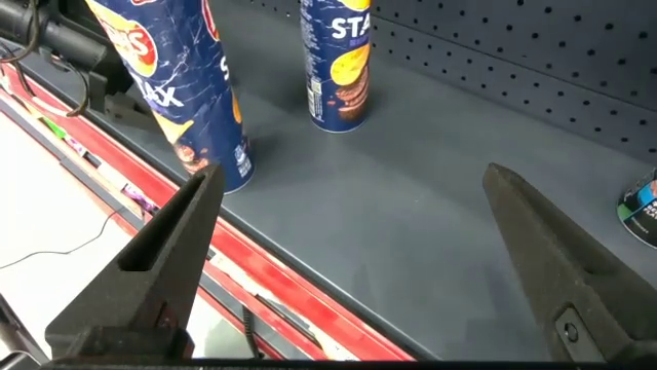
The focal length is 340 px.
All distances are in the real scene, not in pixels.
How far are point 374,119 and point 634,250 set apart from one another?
0.264 metres

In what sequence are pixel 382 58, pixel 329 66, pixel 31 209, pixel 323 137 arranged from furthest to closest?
pixel 31 209 → pixel 382 58 → pixel 323 137 → pixel 329 66

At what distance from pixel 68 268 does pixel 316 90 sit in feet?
4.463

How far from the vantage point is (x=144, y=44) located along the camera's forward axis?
0.189 metres

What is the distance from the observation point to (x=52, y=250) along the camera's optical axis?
1.261m

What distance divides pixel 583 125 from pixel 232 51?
43.8 cm

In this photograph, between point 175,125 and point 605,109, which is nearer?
point 175,125

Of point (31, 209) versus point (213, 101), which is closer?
point (213, 101)

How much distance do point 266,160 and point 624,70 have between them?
13.60 inches

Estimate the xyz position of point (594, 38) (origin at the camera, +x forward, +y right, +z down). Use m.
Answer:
(0.301, 0.241, -0.133)

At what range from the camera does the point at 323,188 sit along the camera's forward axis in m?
0.325

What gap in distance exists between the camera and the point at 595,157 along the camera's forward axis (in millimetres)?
349

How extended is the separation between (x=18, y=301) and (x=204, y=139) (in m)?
1.411

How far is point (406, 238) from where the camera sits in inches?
11.49

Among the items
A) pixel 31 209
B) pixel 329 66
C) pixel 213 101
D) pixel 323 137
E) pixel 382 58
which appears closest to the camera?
pixel 213 101

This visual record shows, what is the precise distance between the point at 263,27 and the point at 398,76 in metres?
0.225

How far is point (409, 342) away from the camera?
0.243m

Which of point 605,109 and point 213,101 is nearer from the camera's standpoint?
point 213,101

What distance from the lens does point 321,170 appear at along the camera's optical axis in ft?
1.110

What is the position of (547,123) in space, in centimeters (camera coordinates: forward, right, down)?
(37.7, 24.8, -7.0)

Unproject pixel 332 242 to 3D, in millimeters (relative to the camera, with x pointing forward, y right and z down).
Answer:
(291, 4, 48)

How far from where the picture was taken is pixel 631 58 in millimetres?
296

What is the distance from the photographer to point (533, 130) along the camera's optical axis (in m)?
0.371
